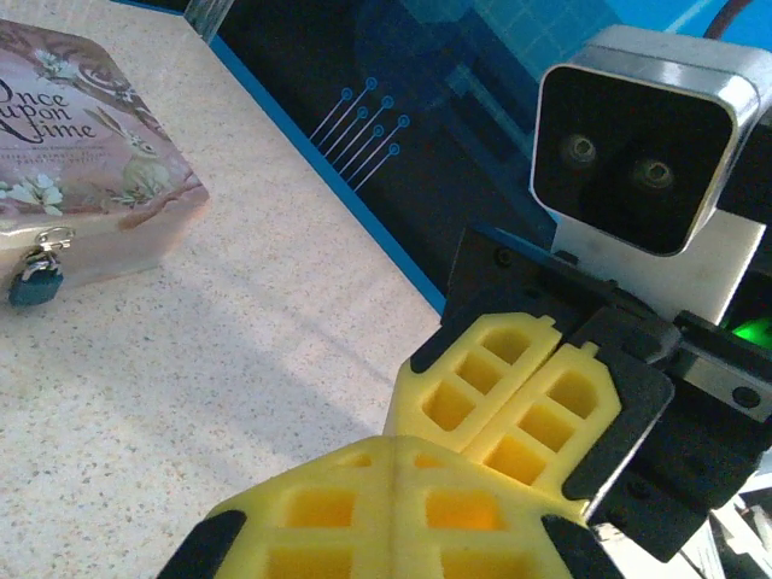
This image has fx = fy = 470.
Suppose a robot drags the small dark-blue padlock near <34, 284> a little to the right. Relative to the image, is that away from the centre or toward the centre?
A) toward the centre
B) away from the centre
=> A)
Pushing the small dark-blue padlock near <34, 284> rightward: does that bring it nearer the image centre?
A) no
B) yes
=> B)
